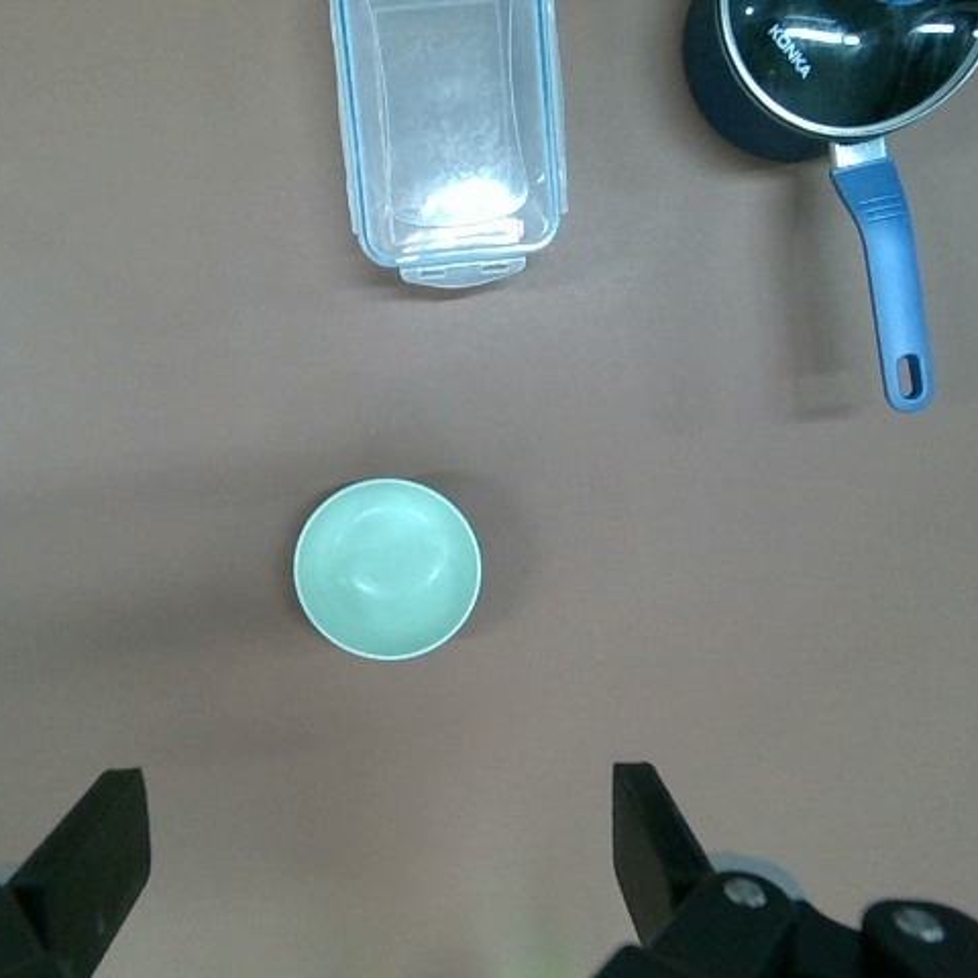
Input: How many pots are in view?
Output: Just one.
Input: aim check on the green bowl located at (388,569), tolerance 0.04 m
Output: no
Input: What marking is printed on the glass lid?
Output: It has the word KONKA in white letters.
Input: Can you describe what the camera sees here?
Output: Several kitchen items sit on a plain brownish-grey surface: a small mint green bowl, a clear plastic container with light blue edging, and a dark pot with a glass lid and a blue handle. The container and pot are partly cut off by the frame. Black gripper fingers reach in at the bottom corners.
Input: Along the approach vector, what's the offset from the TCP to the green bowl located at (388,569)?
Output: Estimated 0.446 m.
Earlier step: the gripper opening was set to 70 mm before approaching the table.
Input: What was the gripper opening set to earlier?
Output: It was set to 70 mm.
